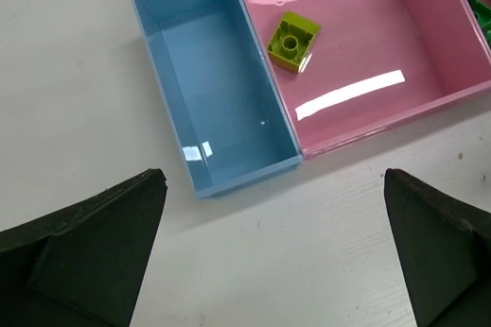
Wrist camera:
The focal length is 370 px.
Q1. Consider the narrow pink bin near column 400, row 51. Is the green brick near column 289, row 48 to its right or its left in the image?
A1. left

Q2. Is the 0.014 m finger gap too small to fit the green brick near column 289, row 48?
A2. yes

